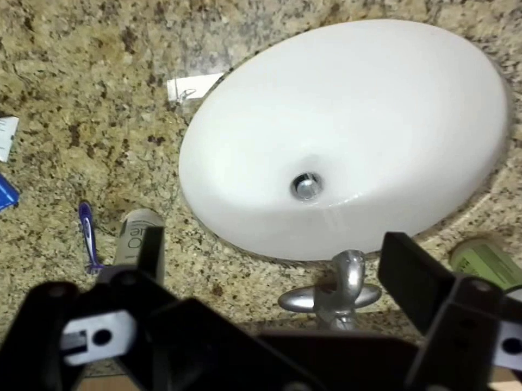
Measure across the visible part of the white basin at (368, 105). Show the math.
Actual size ≈ 40.1 cm
Opposite edges: (188, 203), (499, 75)
Apparent size = sqrt((499 - 188)^2 + (203 - 75)^2) = 336 px
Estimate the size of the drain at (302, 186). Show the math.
Actual size ≈ 4.5 cm
Opposite edges: (290, 186), (322, 186)
Apparent size = 322 - 290 = 32 px
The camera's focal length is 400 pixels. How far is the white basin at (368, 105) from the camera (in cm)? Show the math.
Distance = focal length * actual size / apparent size = 400 * 40.1 / 336 = 47.7 cm
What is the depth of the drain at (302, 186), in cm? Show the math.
Distance = focal length * actual size / apparent size = 400 * 4.5 / 32 = 56.2 cm
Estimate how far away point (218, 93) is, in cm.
46.7
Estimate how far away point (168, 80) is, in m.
0.449
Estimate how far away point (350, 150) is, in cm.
53.2
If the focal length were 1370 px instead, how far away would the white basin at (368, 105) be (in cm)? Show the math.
Distance = focal length * actual size / apparent size = 1370 * 40.1 / 336 = 163.5 cm
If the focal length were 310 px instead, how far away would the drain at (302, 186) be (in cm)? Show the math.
Distance = focal length * actual size / apparent size = 310 * 4.5 / 32 = 43.6 cm
